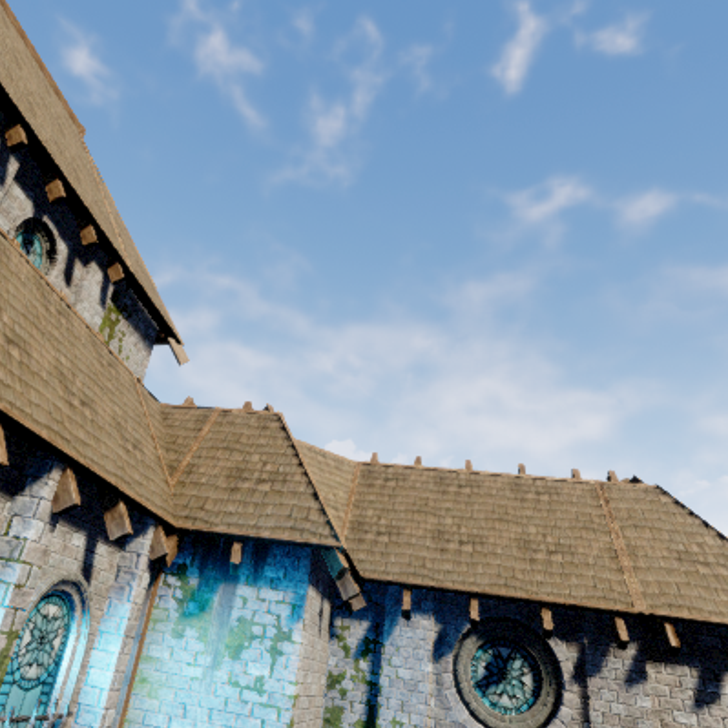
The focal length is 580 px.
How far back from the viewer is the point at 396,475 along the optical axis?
15324 millimetres

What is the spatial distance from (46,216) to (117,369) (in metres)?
3.51

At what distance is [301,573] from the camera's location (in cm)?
1016

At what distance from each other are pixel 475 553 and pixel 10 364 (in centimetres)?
1013

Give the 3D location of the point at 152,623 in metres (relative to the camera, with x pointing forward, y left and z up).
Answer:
(9.92, 3.73, -4.52)

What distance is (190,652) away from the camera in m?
9.67

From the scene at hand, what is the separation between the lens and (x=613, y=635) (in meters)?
11.8

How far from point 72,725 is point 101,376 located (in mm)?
5334

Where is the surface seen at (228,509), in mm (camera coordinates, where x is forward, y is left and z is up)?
(10570, 2533, -2680)

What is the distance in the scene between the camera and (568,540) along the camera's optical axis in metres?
13.4

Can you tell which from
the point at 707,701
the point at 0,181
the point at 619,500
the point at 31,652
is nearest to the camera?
the point at 31,652

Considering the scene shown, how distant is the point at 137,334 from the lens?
15282 mm

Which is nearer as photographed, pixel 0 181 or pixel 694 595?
pixel 0 181

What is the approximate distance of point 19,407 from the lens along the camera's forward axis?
6241 mm

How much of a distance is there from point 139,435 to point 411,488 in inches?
279

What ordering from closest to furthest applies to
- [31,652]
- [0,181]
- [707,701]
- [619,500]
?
[31,652] → [0,181] → [707,701] → [619,500]

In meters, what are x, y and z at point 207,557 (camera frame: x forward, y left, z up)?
(10.40, 2.89, -3.50)

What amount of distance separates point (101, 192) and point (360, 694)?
45.1 ft

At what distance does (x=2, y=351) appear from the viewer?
647 centimetres

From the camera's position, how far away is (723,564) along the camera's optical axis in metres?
12.9

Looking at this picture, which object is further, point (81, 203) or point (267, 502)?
point (81, 203)

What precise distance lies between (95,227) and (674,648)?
14.1 meters

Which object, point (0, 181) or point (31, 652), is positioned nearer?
point (31, 652)
